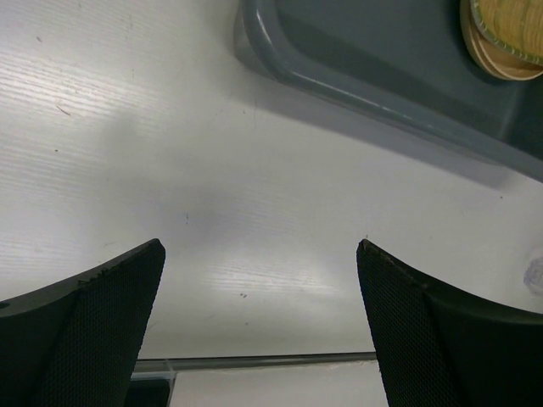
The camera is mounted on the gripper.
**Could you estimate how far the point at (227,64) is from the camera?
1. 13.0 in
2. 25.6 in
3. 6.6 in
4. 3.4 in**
1.

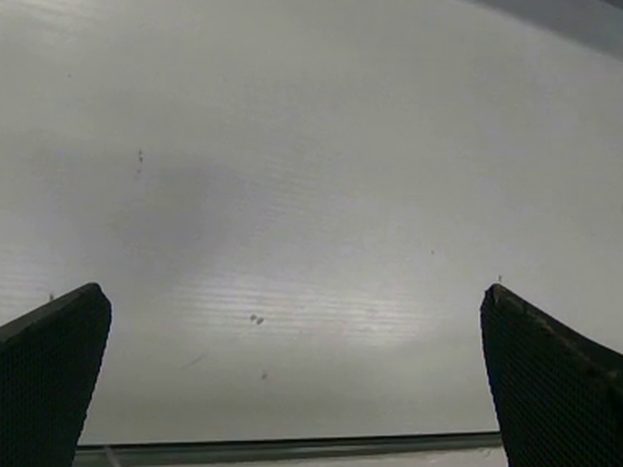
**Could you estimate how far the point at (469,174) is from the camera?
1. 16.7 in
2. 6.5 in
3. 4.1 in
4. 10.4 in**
1.

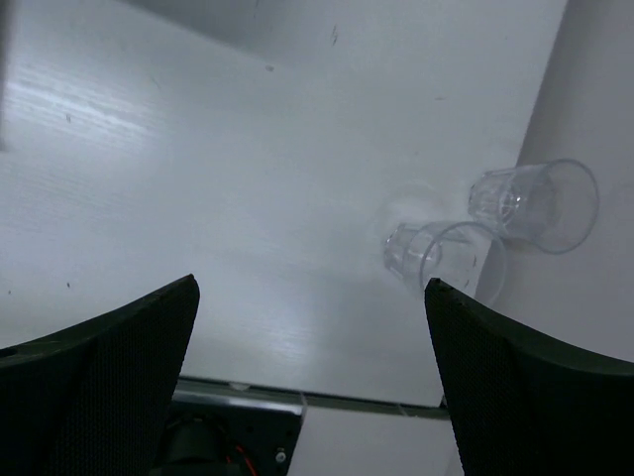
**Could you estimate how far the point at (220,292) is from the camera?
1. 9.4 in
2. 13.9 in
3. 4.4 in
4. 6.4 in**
2.

